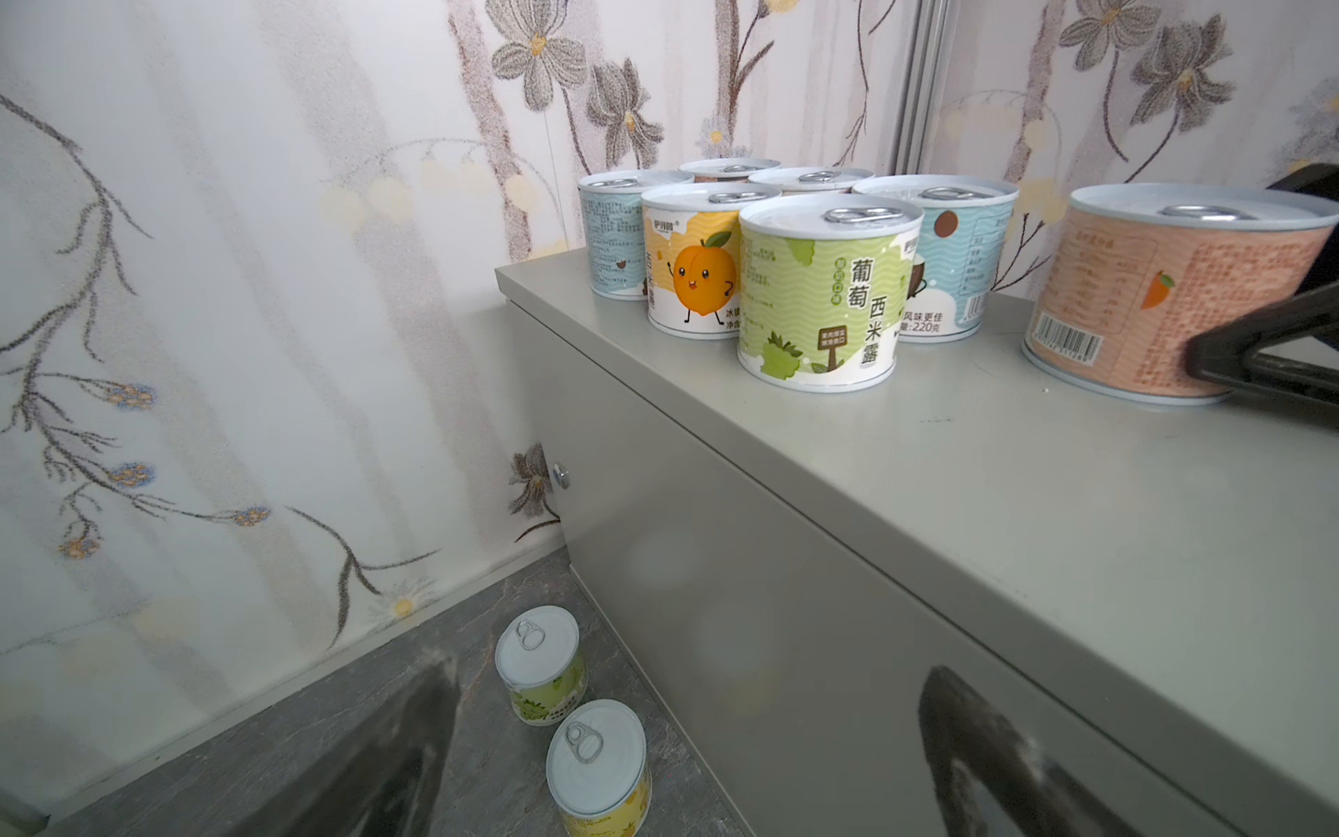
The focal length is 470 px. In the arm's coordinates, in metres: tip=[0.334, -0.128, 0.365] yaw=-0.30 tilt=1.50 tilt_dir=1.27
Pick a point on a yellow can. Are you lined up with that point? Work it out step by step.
Yellow can: pixel (598, 768)
Spot straight below the gripper: (683, 707)
Error right in the picture: about -0.079 m
Error up in the picture: about 0.118 m (measured parallel to the ground, though from here the point appears below the landing spot)
Picture right, in the arm's axes = (cos(yaw), sin(yaw)) = (cos(-0.30), sin(-0.30)) = (0.955, -0.296)
Picture up, in the arm's axes = (-sin(yaw), cos(yaw)) = (0.296, 0.955)
Move = error right * picture right + error up * picture up = -0.079 * (0.955, -0.296) + 0.118 * (0.296, 0.955) = (-0.041, 0.136) m
New position = tip + move = (0.334, -0.128) + (-0.041, 0.136) = (0.293, 0.008) m
Distance to move = sqrt((-0.041)^2 + 0.136^2) = 0.142 m
Lined up (within 0.02 m)? 0.142 >= 0.02, so no
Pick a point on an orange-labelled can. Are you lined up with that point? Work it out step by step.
Orange-labelled can: pixel (1174, 290)
Spot straight below the gripper: (683, 707)
Error right in the picture: about 0.174 m
Error up in the picture: about 0.101 m
Picture right, in the arm's axes = (cos(yaw), sin(yaw)) = (cos(-0.30), sin(-0.30)) = (0.955, -0.296)
Picture up, in the arm's axes = (-sin(yaw), cos(yaw)) = (0.296, 0.955)
Move = error right * picture right + error up * picture up = 0.174 * (0.955, -0.296) + 0.101 * (0.296, 0.955) = (0.196, 0.045) m
New position = tip + move = (0.334, -0.128) + (0.196, 0.045) = (0.530, -0.083) m
Distance to move = sqrt(0.196^2 + 0.045^2) = 0.201 m
Lined up (within 0.02 m)? 0.201 >= 0.02, so no
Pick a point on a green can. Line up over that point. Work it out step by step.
Green can: pixel (542, 663)
Spot straight below the gripper: (683, 707)
Error right in the picture: about -0.140 m
Error up in the picture: about 0.198 m
Picture right, in the arm's axes = (cos(yaw), sin(yaw)) = (cos(-0.30), sin(-0.30)) = (0.955, -0.296)
Picture up, in the arm's axes = (-sin(yaw), cos(yaw)) = (0.296, 0.955)
Move = error right * picture right + error up * picture up = -0.140 * (0.955, -0.296) + 0.198 * (0.296, 0.955) = (-0.075, 0.231) m
New position = tip + move = (0.334, -0.128) + (-0.075, 0.231) = (0.259, 0.103) m
Distance to move = sqrt((-0.075)^2 + 0.231^2) = 0.243 m
Lined up to begin with (within 0.02 m)? 0.243 >= 0.02, so no
